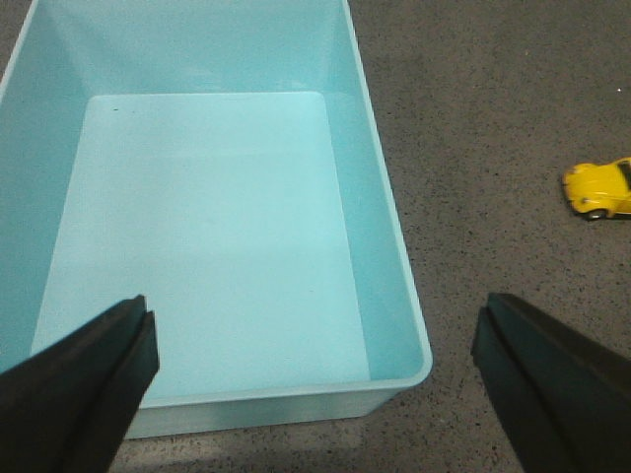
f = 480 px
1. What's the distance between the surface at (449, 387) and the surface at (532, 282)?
approximately 110 mm
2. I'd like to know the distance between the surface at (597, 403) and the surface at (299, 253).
approximately 303 mm
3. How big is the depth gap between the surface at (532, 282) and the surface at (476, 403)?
approximately 54 mm
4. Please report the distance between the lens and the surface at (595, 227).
approximately 402 mm
